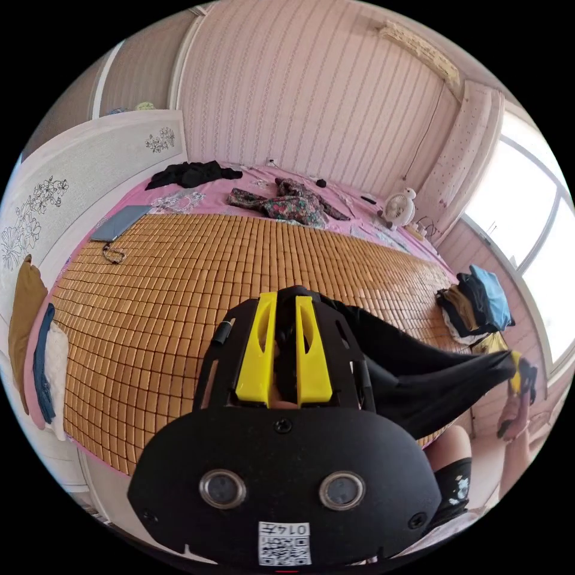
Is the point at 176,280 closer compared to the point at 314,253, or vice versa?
the point at 176,280

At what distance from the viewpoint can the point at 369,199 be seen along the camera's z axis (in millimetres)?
1198

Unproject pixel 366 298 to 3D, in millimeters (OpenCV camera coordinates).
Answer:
(236, 19, 491)

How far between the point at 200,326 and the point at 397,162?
2.09m

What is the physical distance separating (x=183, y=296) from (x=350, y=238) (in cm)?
66.7

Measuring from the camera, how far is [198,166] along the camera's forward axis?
83.3cm

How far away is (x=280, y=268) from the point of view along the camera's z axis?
47.6cm

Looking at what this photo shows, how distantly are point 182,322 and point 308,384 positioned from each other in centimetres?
34.4

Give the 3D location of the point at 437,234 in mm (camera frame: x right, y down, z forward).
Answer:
(1445, -569, 1221)

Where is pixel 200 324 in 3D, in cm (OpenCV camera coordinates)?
(-18.8, 6.8, 32.0)

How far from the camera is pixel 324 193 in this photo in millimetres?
1021

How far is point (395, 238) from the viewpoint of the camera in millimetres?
863

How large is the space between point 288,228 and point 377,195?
5.005 ft

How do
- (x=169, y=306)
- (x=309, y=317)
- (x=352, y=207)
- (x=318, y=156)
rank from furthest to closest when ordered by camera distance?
(x=318, y=156)
(x=352, y=207)
(x=169, y=306)
(x=309, y=317)

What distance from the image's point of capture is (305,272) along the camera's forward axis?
49.2 centimetres

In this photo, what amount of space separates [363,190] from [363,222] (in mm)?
890

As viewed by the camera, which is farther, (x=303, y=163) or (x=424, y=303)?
(x=303, y=163)

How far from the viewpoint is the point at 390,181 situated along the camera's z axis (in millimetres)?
1380

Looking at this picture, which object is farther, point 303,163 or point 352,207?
point 303,163

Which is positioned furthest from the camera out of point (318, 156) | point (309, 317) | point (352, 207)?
point (318, 156)

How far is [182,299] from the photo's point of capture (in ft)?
1.13

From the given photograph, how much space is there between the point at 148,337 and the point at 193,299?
13.1 cm

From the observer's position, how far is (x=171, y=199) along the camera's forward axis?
62.2 cm
